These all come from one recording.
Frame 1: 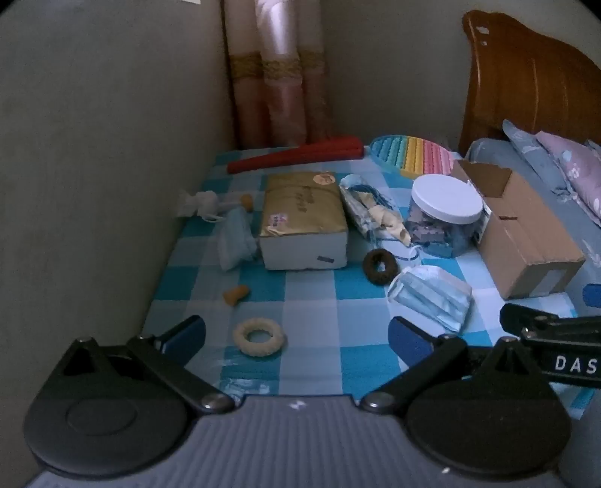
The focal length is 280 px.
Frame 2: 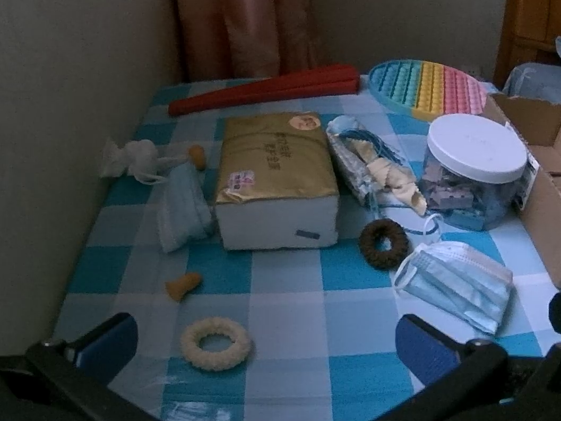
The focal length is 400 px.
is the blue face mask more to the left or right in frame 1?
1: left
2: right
2
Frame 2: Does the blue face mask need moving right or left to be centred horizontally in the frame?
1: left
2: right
1
